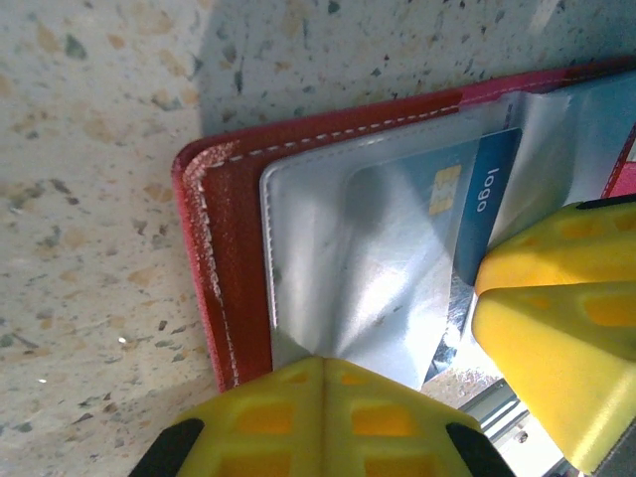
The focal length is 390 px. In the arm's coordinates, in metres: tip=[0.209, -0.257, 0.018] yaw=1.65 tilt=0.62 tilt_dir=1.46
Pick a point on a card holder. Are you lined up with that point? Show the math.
Card holder: pixel (234, 219)
Where the gripper would land if lowered straight down: (303, 356)
Gap right in the picture ≈ -0.014 m
Gap up in the picture ≈ 0.047 m
Picture right, in the arm's axes = (cos(yaw), sin(yaw)) = (cos(1.65), sin(1.65)) = (-0.079, 0.997)
Picture up, in the arm's axes = (-sin(yaw), cos(yaw)) = (-0.997, -0.079)
Move = gap right · picture right + gap up · picture up = -0.014 · (-0.079, 0.997) + 0.047 · (-0.997, -0.079) = (-0.046, -0.018) m
Goal = tip + move = (0.209, -0.257) + (-0.046, -0.018) = (0.163, -0.275) m
Distance to move = √((-0.046)² + (-0.018)²) = 0.049 m
Lined up (within 0.02 m)? 0.049 ≥ 0.02, so no
